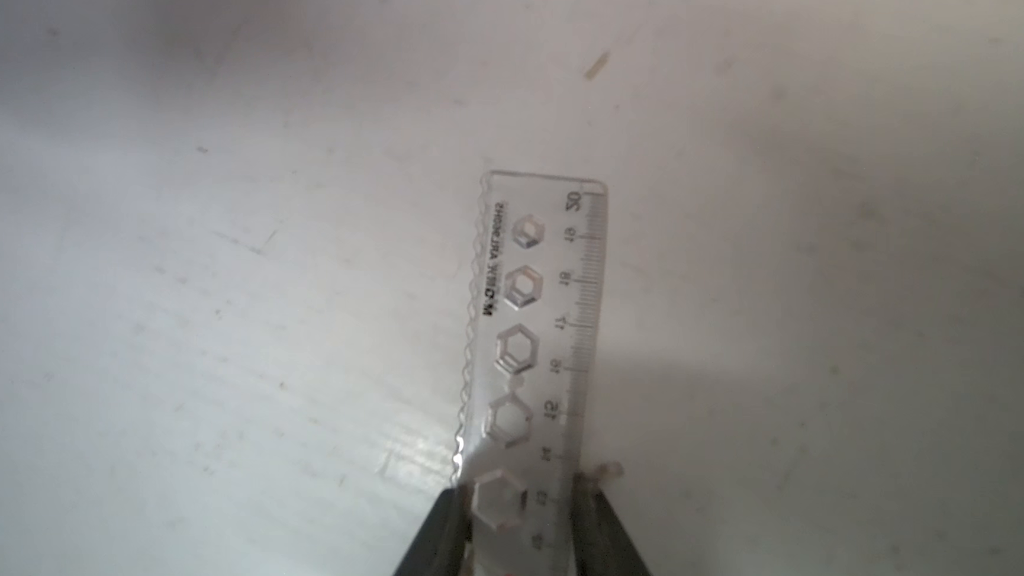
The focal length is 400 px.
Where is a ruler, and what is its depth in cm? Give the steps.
Pixel: (541, 228)
Edge pixels: (462, 402), (583, 414)
Apparent size = sqrt((583 - 462)^2 + (414 - 402)^2) = 122 px
Real size: about 2.7 cm
Depth = focal length * real size / apparent size = 400 * 2.7 / 122 = 8.9 cm
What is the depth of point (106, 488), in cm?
10.3
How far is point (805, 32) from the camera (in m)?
0.084
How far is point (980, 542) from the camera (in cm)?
8.1
